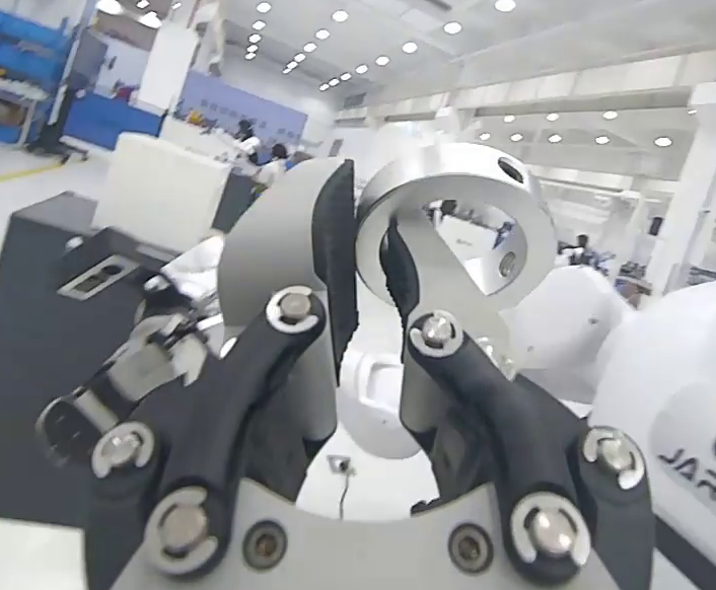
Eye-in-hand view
> Estimate the real-world distance between the spot at (563, 47) and the spot at (375, 138). (Unit: metres) Answer in JSON.
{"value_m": 3.09}
> which is nearer, the spot at (71, 563) or the spot at (401, 284)
Answer in JSON.
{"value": "spot at (401, 284)"}
> Estimate the true distance between the spot at (139, 259) and the spot at (71, 563). (Unit: metres) Answer in JSON.
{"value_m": 0.43}
> What's the spatial distance between the spot at (494, 7) and the spot at (40, 180), in metres? Answer in JSON.
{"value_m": 6.30}
